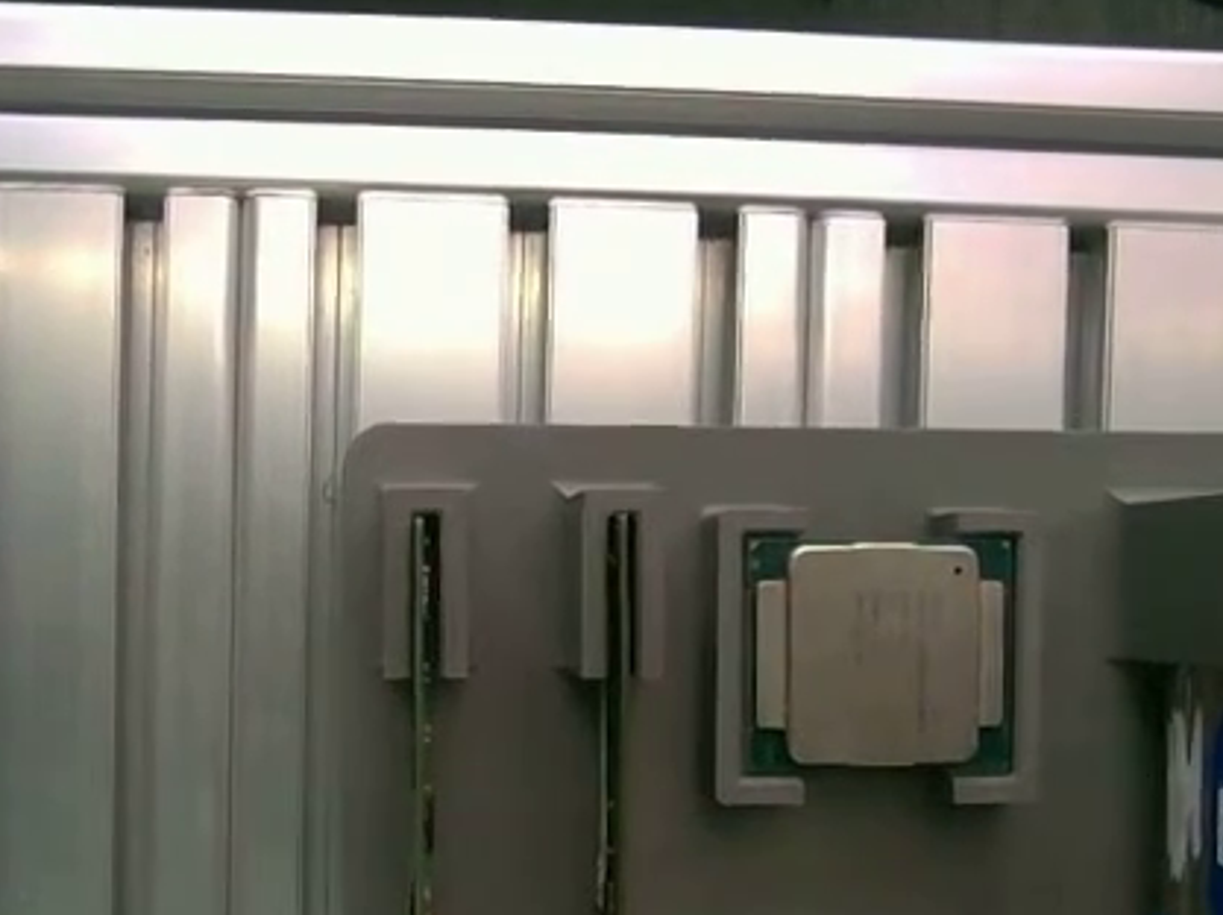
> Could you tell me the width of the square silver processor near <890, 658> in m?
0.039 m.
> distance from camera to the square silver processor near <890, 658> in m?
0.223 m.
